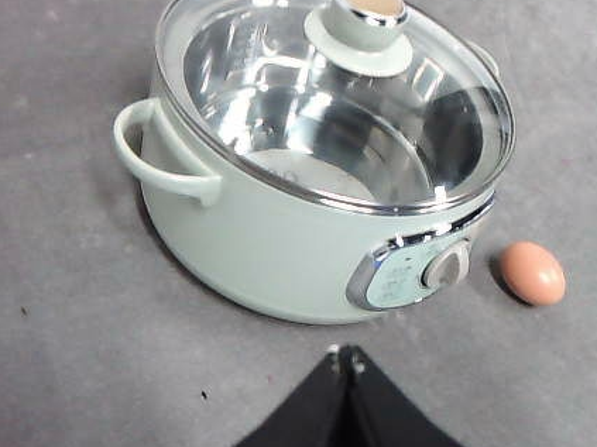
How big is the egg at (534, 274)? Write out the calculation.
Physical size ≈ 5.8 cm
Edges: (507, 247), (560, 300)
Size in the image = sqrt((560 - 507)^2 + (300 - 247)^2) = 75 px
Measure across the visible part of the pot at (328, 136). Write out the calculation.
Physical size ≈ 21.5 cm
Edges: (151, 86), (487, 210)
Size in the image = sqrt((487 - 151)^2 + (210 - 86)^2) = 358 px
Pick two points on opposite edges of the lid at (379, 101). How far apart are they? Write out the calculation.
Physical size ≈ 23.9 cm
Edges: (156, 43), (513, 136)
Size in the image = sqrt((513 - 156)^2 + (136 - 43)^2) = 369 px
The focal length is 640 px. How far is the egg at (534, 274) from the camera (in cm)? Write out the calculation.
Depth = focal length * physical size / size in the image = 640 * 5.8 / 75 = 49.5 cm
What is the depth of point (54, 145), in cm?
49.5
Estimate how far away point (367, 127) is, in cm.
52.4
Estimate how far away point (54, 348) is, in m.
0.393
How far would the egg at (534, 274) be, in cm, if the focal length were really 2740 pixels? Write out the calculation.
Depth = focal length * physical size / size in the image = 2740 * 5.8 / 75 = 211.9 cm
